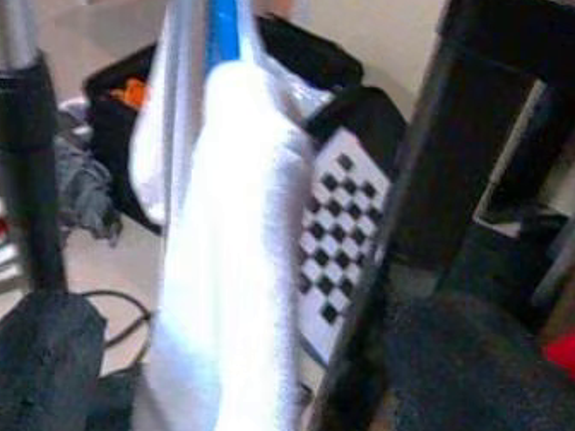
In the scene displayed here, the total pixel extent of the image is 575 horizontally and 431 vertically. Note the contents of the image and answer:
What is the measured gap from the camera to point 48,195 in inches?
11.72

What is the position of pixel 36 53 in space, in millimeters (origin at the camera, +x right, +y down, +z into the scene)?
(-98, -63, 260)

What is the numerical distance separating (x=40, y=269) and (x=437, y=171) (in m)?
0.41

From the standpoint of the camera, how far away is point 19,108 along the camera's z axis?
10.23 inches

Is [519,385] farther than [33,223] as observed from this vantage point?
No

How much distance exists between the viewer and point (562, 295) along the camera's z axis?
102.4 centimetres

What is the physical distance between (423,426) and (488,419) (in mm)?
12

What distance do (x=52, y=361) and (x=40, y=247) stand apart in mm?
254

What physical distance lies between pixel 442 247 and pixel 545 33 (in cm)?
23.6

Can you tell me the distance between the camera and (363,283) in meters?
0.76

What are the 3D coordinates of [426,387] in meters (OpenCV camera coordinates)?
(0.017, 0.022, 0.088)

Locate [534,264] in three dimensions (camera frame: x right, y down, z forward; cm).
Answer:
(38.8, 7.9, 115.8)

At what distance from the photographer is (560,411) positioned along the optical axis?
72 mm

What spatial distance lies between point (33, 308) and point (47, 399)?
0.067 ft

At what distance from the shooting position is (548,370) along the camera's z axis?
79mm

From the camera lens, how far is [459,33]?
1.821 ft

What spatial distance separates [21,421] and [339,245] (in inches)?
40.40

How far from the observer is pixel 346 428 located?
924 mm

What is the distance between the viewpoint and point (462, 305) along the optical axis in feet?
0.31

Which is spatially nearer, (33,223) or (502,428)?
(502,428)
